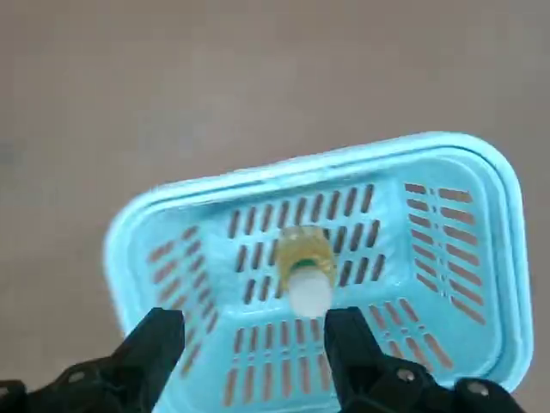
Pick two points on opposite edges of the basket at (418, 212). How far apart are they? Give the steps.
Physical size ≈ 32.3 cm
Edge pixels: (115, 304), (525, 254)
Size in the image = √((525 - 115)² + (304 - 254)²) = 413 px
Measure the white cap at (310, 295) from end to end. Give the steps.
Physical size ≈ 4.2 cm
Edge pixels: (310, 267), (310, 317)
Size in the image = 317 - 267 = 50 px
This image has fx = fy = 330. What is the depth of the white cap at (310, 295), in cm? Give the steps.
Depth = focal length × physical size / size in the image = 330 × 4.2 / 50 = 27.7 cm
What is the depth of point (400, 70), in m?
0.404
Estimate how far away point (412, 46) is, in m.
0.399
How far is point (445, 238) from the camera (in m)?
0.335
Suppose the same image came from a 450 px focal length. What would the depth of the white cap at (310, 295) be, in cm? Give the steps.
Depth = focal length × physical size / size in the image = 450 × 4.2 / 50 = 37.8 cm
